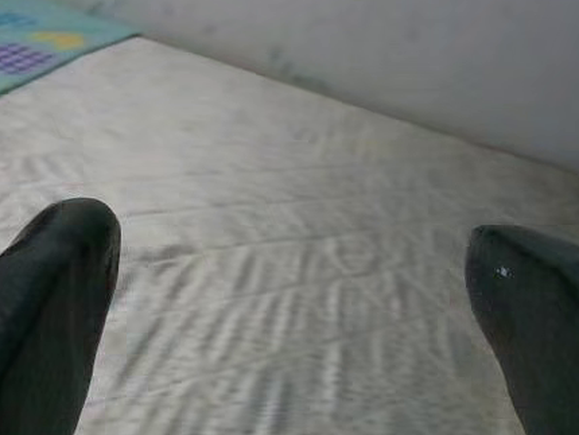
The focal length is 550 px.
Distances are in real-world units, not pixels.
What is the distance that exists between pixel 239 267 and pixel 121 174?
262mm

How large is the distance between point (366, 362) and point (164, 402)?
0.808 ft

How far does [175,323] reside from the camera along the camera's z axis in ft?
2.039

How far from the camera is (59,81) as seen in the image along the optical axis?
106.4cm

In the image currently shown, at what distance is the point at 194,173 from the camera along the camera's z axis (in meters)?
0.905

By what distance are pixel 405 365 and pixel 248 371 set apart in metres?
0.200

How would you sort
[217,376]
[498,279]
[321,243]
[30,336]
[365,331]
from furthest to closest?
[321,243] → [365,331] → [217,376] → [498,279] → [30,336]

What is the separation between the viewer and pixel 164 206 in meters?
0.803

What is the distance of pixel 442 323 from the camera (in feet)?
2.484

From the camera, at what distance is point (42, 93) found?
1002mm

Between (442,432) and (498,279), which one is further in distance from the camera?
(442,432)

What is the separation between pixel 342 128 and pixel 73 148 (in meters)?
0.604

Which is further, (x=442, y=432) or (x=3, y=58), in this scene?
(x=3, y=58)

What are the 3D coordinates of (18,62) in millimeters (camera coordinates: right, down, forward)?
(-557, -318, 1080)

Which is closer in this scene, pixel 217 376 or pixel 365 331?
pixel 217 376

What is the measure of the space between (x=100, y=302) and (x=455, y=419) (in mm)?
613

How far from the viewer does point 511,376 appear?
90 mm

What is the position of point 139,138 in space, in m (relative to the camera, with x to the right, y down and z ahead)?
(-0.268, -0.142, 0.959)

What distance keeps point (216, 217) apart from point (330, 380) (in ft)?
1.026

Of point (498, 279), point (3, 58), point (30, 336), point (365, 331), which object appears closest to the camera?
point (30, 336)

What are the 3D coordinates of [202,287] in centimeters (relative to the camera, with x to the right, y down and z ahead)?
(-10.9, 8.8, 68.3)

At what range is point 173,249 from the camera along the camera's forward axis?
72.9 centimetres

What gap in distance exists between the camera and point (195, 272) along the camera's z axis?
0.703 meters
